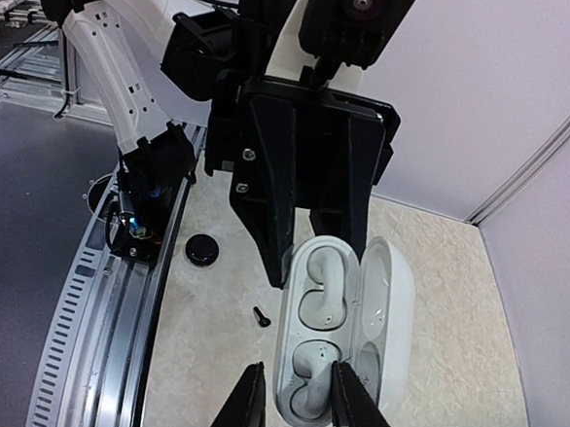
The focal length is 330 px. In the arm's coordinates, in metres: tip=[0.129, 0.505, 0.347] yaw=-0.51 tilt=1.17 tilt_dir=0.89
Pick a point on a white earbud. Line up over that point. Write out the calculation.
White earbud: pixel (322, 307)
Going straight down, the gripper lands at: (298, 378)
Gap right in the picture: about 0.004 m
Gap up in the picture: about 0.021 m
Picture right, in the arm's axes = (cos(yaw), sin(yaw)) = (cos(-0.51), sin(-0.51)) = (0.873, -0.488)
Picture up, in the arm's axes = (-sin(yaw), cos(yaw)) = (0.488, 0.873)
Move = gap right * picture right + gap up * picture up = 0.004 * (0.873, -0.488) + 0.021 * (0.488, 0.873) = (0.014, 0.016) m
Goal = tip + move = (0.129, 0.505) + (0.014, 0.016) = (0.143, 0.521) m
Length of the move = sqrt(0.014^2 + 0.016^2) = 0.021 m
Lined up already (within 0.02 m)? 0.021 >= 0.02, so no
